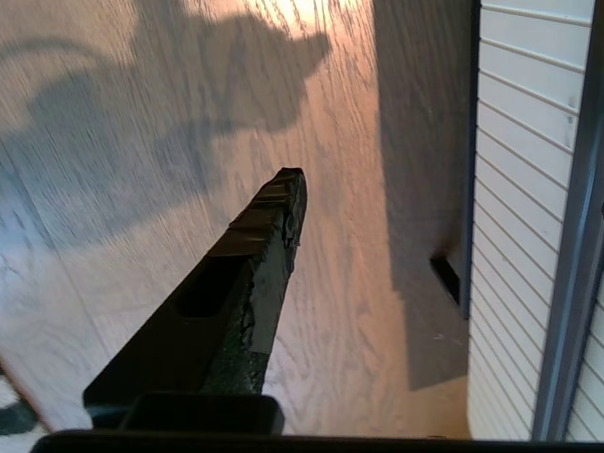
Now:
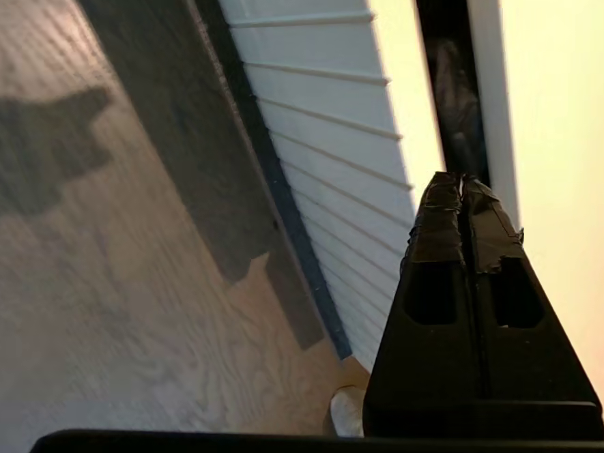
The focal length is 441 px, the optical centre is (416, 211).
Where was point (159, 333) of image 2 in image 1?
[285, 338]
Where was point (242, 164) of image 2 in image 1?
[421, 192]
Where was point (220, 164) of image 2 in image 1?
[400, 186]
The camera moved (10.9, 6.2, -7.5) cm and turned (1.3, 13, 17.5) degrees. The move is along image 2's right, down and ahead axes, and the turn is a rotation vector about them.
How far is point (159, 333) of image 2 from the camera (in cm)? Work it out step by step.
Match in image 1: (285, 338)
Lens distortion: small
With the camera's turn undone = (285, 338) rotated by (-1.3, -13, -17.5) degrees = (219, 414)
Shift in y = 414 - 333 = 81 px
Pixels from centre = 414 - 211 = 203 px
Depth = (focal length · move down - pixels from centre · move ahead) / shift = (441 · 6.2 - 203 · (-7.5)) / 81 = (2734.2 - (-1522.5)) / 81 = 4256.7 / 81 = 52.6 cm
